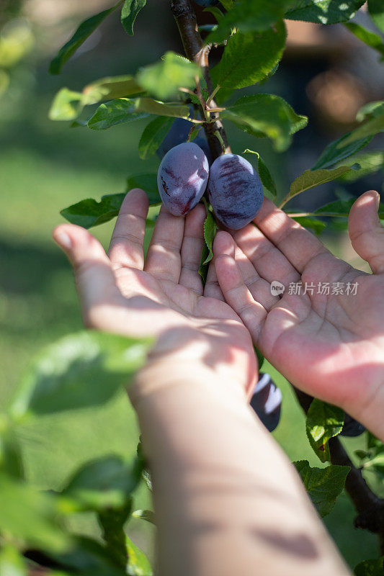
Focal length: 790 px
From the viewpoint of this photo, the green leaf at column 78, row 372 is 34.8 centimetres away.
The distance between the camera and the brown branch at column 354, row 485 comes out to 52.3 centimetres.
Seen from the camera, the plum pair lies at a depth of 51.0 centimetres.
distance from point column 376, row 355 to the brown branch at column 354, row 485 is roughly 10.2 centimetres
For point column 240, row 299 versus point column 194, row 418, the deeper object is point column 240, row 299.
In the real scene, point column 194, row 418 and the green leaf at column 78, row 372 are separated by 7.6 centimetres, point to point.
